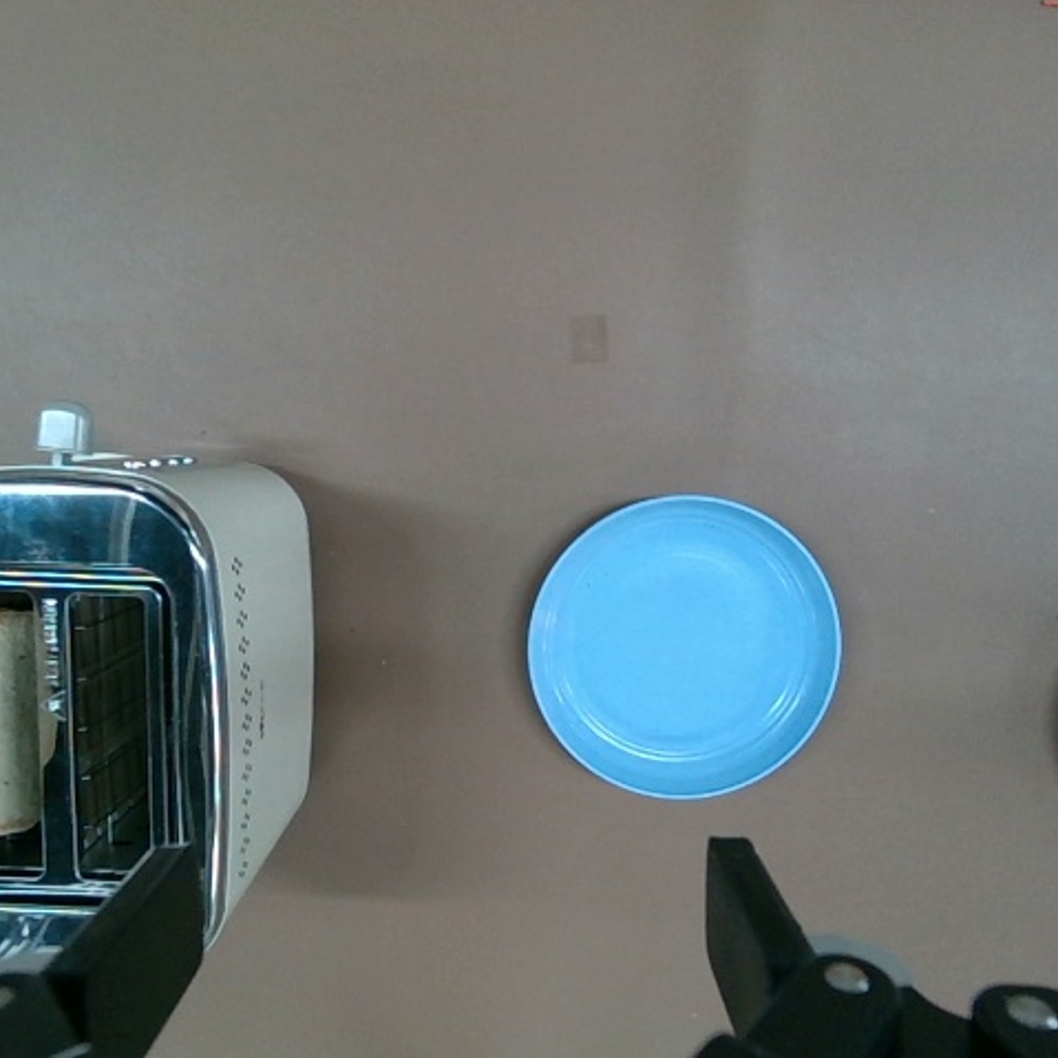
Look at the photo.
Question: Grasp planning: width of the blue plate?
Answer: about 199 mm

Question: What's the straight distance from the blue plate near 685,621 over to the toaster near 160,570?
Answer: about 327 mm

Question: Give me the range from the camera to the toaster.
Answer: about 381 mm

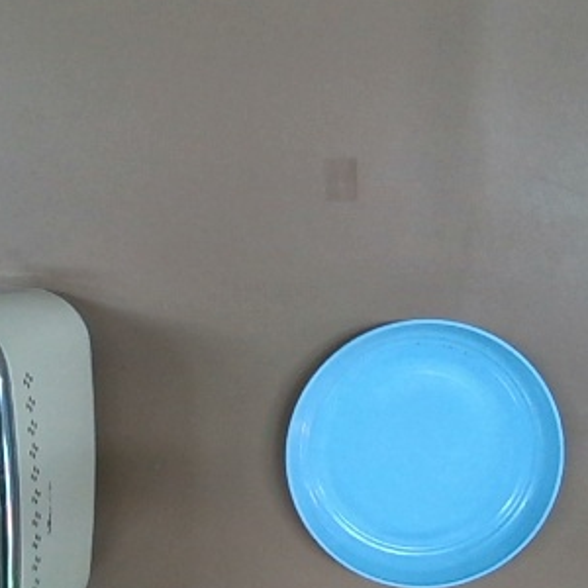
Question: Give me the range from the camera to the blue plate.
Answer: about 559 mm

